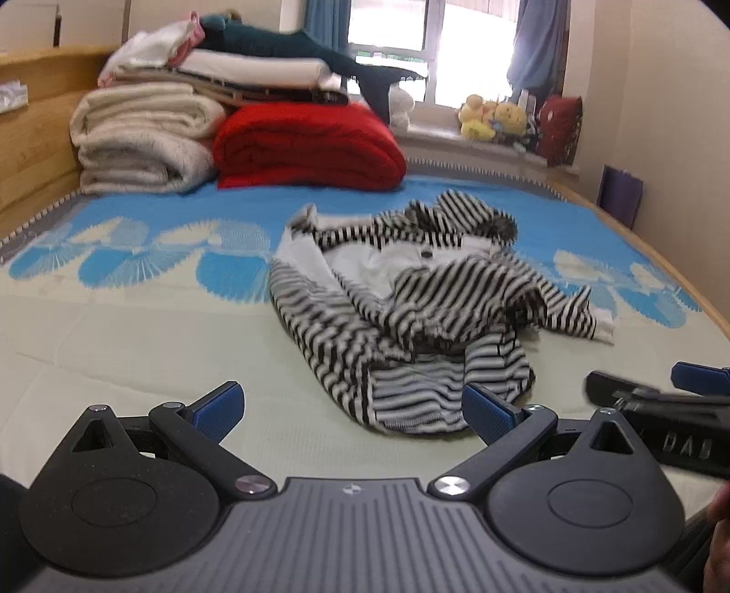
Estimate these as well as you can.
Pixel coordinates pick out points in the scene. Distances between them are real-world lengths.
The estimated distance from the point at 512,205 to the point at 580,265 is 42.0 cm.
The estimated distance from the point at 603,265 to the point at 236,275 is 92.5 cm.
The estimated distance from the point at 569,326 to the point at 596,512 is 55.5 cm.
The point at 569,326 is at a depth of 49.8 cm.
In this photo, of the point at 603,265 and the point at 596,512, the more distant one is the point at 603,265.
